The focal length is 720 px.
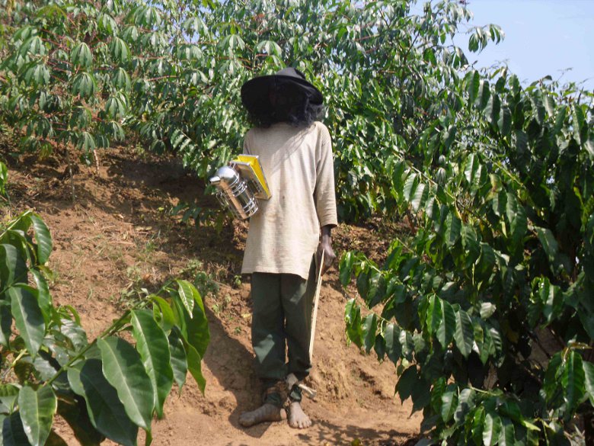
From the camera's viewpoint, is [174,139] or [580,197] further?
[174,139]

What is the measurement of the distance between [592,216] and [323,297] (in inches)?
111

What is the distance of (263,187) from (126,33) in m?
1.95

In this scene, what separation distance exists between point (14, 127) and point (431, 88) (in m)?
3.43

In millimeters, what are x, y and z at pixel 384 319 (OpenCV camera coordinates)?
(391, 430, 3227)

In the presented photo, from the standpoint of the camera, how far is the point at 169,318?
201 centimetres

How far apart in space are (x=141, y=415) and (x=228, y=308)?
3.15 metres

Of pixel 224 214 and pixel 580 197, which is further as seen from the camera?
pixel 224 214

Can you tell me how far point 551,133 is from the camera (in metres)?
2.91

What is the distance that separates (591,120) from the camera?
2.88m

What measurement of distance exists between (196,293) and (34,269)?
1.56ft

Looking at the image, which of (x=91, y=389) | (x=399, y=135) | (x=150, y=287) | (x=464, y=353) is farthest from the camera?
(x=399, y=135)

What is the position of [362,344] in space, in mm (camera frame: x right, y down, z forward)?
(289, 534, 3154)

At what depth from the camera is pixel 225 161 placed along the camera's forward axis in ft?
16.1

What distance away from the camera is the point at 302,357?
4094mm

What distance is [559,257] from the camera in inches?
116

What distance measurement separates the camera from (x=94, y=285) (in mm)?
4668

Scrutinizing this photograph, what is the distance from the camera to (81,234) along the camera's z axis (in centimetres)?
516

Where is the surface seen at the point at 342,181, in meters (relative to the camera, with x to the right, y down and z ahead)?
(0.34, -0.31, 5.41)

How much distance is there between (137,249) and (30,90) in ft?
4.60

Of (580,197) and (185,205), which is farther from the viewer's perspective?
(185,205)

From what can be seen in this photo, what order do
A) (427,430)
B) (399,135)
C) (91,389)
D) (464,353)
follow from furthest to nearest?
(399,135), (427,430), (464,353), (91,389)

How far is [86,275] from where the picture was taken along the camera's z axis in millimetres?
4719
